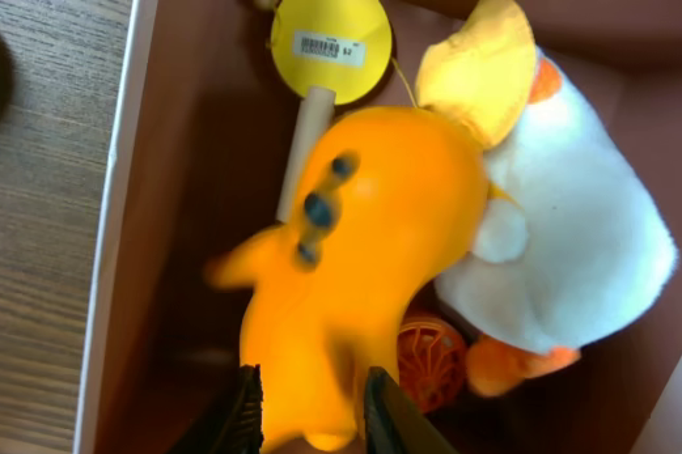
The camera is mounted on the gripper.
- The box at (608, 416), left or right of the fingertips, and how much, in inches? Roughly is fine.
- right by 4 inches
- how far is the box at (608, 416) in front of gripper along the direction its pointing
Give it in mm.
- 45 millimeters
